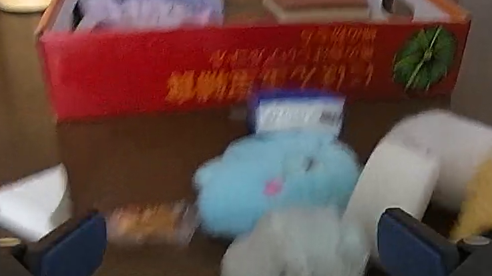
A mislabeled point sits on the white wedge although it was supposed to mark the white sponge. Is the mistake an offset to the right or left? Answer in JSON.
Answer: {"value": "left"}
If this camera image were flipped horizontally once, which side of the blue plush would the white wedge be on: right or left? Answer in JSON.
Answer: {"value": "right"}
Suppose the picture is reflected across a vertical line. Would the blue plush then sit to the left or right of the snack packet at x=147, y=223? Answer in JSON.
Answer: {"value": "left"}
Suppose the frame were flipped horizontally; would the snack packet at x=147, y=223 then be leftward of the white sponge? Answer in JSON.
Answer: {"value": "no"}
